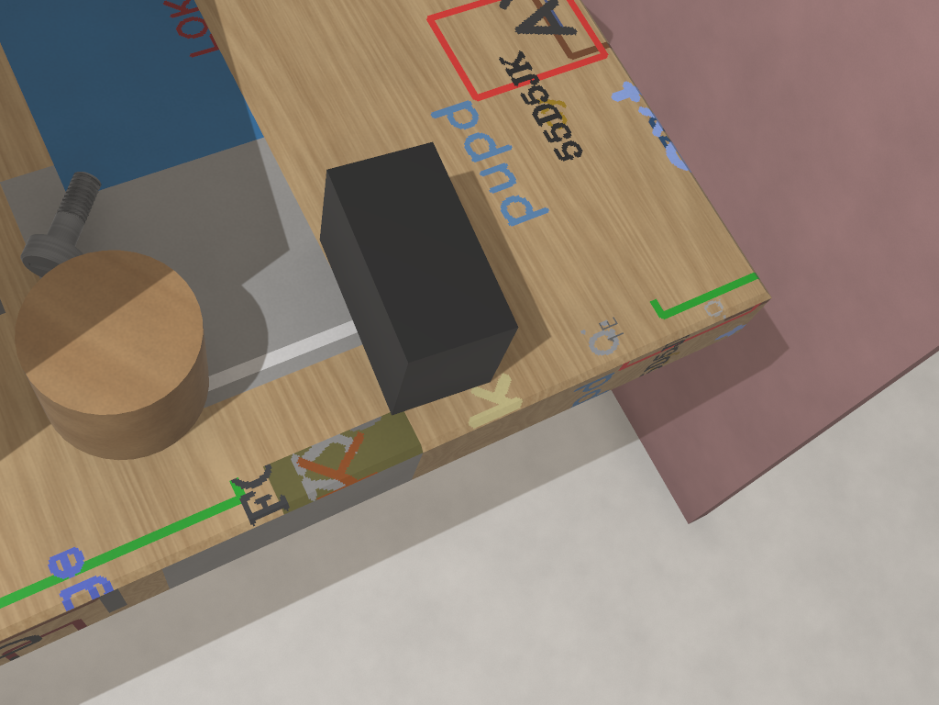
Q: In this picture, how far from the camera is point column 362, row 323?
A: Approx. 0.300m
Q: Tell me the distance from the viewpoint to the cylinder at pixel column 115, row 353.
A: Approx. 0.259m
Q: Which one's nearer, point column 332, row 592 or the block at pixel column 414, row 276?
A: The block at pixel column 414, row 276
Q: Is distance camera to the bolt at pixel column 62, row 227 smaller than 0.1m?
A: No
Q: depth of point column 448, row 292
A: Approx. 0.277m
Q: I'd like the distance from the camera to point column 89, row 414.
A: Approx. 0.253m
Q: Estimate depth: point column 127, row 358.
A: Approx. 0.259m
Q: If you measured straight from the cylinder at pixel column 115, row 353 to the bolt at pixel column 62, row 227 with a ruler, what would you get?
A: Approx. 0.055m
